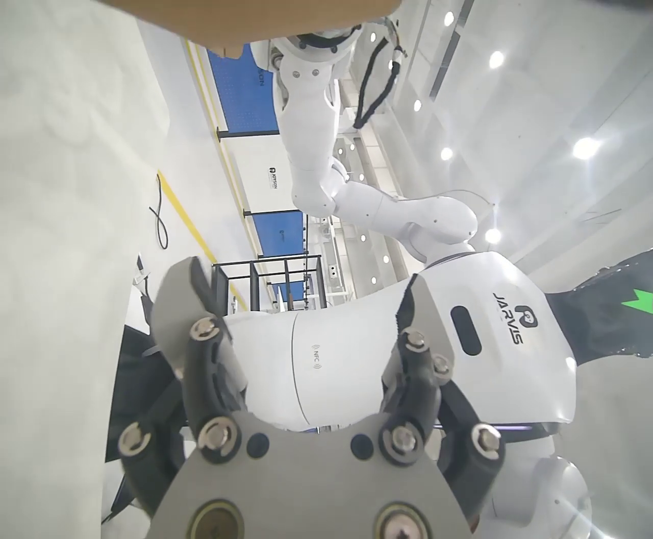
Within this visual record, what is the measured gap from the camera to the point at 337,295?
5.088 metres

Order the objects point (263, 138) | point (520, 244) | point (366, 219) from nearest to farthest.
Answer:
point (366, 219), point (263, 138), point (520, 244)

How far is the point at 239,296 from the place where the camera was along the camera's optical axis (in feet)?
10.716

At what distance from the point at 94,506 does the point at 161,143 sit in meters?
0.508

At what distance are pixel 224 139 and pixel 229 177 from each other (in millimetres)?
501

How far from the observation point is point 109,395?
252 mm

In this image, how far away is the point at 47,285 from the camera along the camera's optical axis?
19.0 centimetres

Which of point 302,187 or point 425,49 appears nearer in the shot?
point 302,187

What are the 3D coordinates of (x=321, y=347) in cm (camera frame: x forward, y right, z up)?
(40.1, 1.5, -12.0)

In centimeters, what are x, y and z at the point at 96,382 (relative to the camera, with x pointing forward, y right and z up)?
(23.5, -22.0, -11.0)

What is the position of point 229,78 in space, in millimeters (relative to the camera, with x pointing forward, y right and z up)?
(2399, -845, 1997)

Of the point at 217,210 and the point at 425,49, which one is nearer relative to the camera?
the point at 217,210

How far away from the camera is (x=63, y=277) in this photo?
208 millimetres

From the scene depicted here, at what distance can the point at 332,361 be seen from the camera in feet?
1.271

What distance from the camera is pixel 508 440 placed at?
0.321m

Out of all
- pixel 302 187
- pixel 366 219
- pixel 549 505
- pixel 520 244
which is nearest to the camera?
pixel 549 505

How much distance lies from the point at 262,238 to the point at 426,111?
13.437 ft

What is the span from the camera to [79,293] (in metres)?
0.226

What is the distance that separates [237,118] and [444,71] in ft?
13.360

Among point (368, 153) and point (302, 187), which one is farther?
point (368, 153)

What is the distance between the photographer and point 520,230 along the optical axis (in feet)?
12.340

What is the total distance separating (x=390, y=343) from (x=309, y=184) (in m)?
0.315

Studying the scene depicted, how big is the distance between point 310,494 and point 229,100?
3328 mm
